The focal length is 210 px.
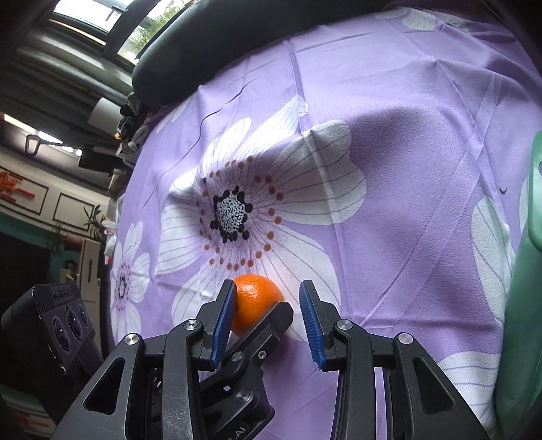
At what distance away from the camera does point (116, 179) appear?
65.13 inches

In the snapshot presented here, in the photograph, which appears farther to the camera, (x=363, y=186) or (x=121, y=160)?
(x=121, y=160)

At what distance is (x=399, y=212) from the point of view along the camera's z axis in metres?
0.11

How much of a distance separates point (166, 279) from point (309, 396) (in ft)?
0.58

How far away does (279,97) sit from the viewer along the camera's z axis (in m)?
0.20

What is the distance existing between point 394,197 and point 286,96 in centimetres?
15.8

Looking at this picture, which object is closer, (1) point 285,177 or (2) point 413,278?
(2) point 413,278

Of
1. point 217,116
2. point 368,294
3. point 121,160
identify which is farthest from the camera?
point 121,160

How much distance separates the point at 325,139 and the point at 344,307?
114 mm

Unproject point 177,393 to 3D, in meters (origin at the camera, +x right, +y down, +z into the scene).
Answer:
(-0.027, 0.047, 0.043)

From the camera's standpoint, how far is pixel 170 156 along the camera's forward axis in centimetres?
32.8

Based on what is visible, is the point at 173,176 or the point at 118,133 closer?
the point at 173,176

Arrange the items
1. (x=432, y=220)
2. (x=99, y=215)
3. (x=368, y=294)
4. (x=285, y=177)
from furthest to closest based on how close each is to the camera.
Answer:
(x=99, y=215) > (x=285, y=177) > (x=368, y=294) > (x=432, y=220)

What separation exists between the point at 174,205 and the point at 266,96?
17.3 centimetres

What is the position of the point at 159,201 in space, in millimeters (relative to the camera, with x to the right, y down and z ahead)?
(-171, -48, 286)

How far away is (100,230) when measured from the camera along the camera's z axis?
165.1 cm

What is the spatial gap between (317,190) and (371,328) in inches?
4.01

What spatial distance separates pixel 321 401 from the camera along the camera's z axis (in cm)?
10.3

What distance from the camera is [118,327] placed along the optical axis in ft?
1.00

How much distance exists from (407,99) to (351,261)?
0.14 meters

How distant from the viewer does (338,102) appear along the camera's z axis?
14.4 cm

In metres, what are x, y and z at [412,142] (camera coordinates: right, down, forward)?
(0.089, -0.057, 0.101)

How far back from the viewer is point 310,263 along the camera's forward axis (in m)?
0.15
